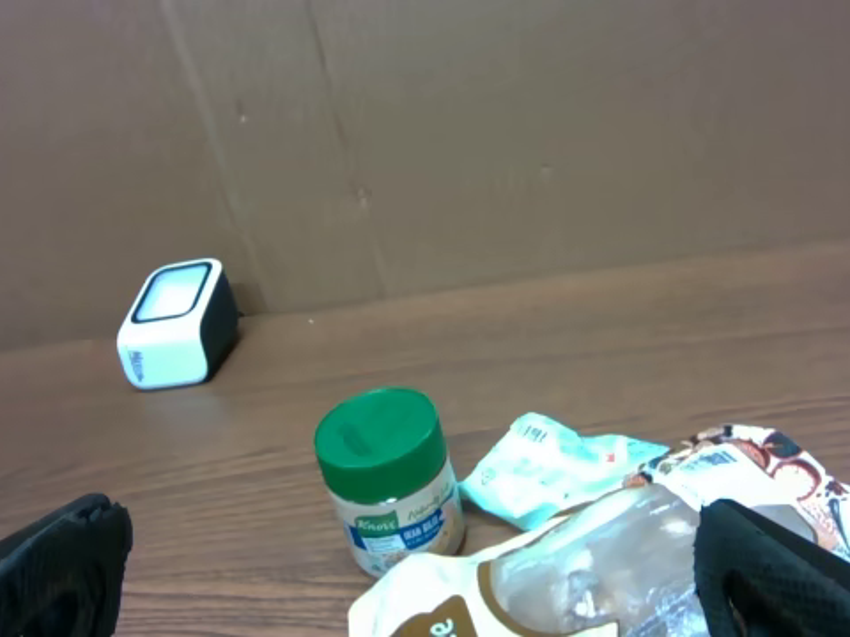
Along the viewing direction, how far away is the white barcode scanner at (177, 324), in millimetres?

Around 547 millimetres.

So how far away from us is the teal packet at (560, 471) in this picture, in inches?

Around 12.8 inches.

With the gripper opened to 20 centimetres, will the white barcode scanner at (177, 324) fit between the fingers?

yes

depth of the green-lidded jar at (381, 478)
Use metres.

0.270 metres or so.

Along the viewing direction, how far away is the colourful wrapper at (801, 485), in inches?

9.4 inches or so.

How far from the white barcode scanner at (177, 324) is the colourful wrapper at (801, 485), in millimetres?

That's roughly 503 millimetres.

